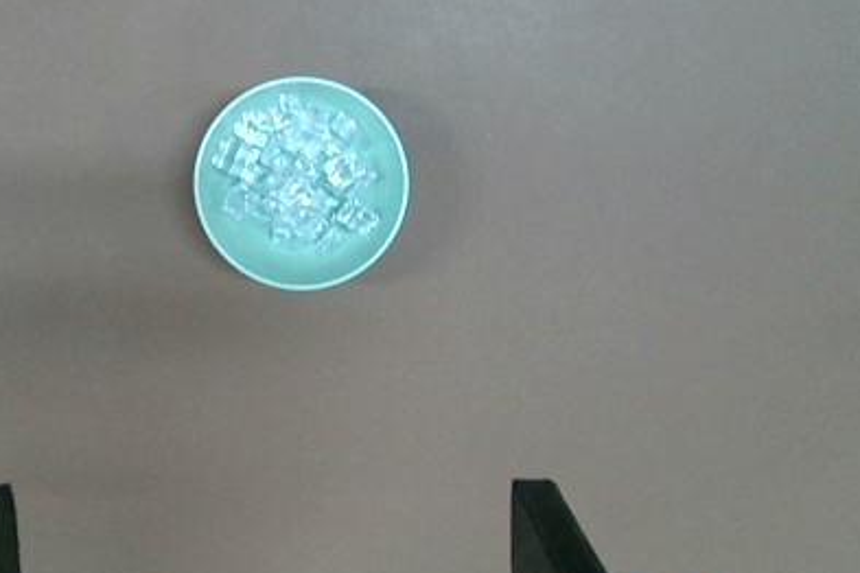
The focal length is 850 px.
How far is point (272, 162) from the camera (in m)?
0.560
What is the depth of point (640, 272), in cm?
59.2
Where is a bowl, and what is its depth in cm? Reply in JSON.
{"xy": [235, 208], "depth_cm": 56.4}
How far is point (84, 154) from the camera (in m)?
0.582
